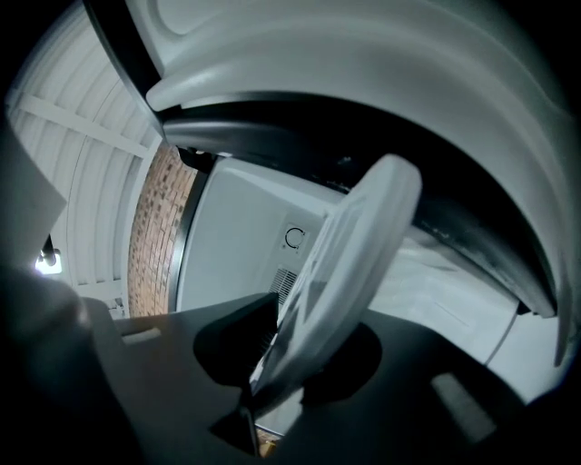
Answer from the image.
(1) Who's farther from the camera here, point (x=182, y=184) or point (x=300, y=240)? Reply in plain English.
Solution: That would be point (x=182, y=184).
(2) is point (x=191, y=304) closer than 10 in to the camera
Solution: yep
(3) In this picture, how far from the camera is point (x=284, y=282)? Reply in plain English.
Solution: Point (x=284, y=282) sits about 12.6 in away.
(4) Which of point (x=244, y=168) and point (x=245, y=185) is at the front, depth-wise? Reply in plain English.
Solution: Point (x=244, y=168) is the nearer one.
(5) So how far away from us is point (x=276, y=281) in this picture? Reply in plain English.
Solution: About 12.8 in.
